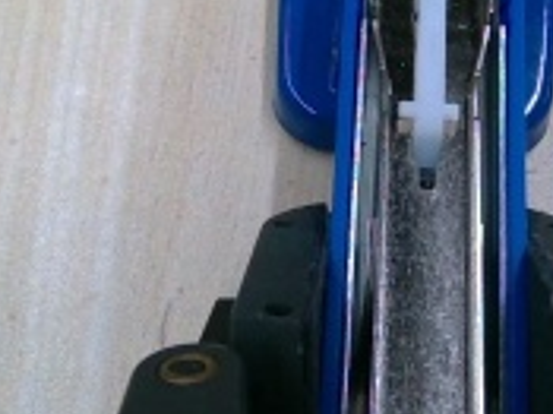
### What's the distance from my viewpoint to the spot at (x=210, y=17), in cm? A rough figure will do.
~14 cm.

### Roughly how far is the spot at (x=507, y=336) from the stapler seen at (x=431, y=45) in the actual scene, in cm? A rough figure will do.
~4 cm.

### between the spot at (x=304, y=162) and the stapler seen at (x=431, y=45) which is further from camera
The spot at (x=304, y=162).

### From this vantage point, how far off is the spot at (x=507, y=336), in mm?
~78 mm.

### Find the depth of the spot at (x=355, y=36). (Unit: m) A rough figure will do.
~0.09 m.

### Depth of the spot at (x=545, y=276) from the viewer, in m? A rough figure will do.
~0.07 m.

